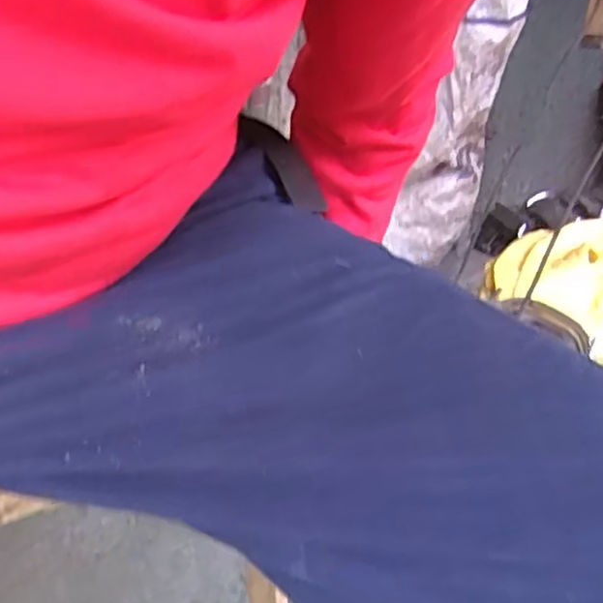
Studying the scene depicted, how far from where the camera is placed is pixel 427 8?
0.966 feet

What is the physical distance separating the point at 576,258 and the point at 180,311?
2.964 ft

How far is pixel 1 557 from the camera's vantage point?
828 millimetres

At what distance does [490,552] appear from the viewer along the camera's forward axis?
0.24 meters

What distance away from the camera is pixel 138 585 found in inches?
32.39

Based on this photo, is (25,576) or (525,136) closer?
(25,576)

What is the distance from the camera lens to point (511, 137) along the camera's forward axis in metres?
1.79

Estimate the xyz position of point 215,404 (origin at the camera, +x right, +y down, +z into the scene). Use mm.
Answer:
(-34, 41, 289)

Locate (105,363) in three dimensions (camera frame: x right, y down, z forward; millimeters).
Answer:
(-82, 25, 302)

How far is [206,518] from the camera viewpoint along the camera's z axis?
0.28m

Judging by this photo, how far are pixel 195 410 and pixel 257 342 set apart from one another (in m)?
0.04

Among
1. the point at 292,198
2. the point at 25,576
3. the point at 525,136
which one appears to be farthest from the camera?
the point at 525,136

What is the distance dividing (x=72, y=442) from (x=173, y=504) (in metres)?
0.05

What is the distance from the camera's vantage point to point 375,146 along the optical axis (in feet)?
1.49

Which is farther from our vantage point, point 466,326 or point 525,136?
point 525,136

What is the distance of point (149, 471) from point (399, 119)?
0.27 meters

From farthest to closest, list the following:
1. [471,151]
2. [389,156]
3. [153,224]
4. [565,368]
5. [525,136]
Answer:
1. [525,136]
2. [471,151]
3. [389,156]
4. [153,224]
5. [565,368]

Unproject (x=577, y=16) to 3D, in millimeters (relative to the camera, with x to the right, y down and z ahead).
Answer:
(684, -706, 1633)

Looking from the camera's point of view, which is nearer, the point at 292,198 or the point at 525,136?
the point at 292,198

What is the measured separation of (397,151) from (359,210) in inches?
2.01

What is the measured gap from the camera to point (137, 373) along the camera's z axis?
299 millimetres

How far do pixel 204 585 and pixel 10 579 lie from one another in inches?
8.22

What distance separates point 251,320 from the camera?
311mm
